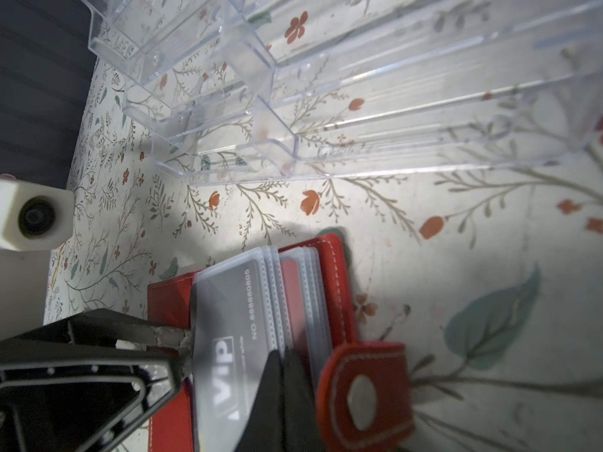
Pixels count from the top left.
1. Report the depth value at the grey card seen at (231, 350). Use a full sentence.
The grey card seen at (231, 350) has a depth from the camera of 0.105 meters.
2. Is the grey card seen at (231, 350) to your left, gripper-wise?
yes
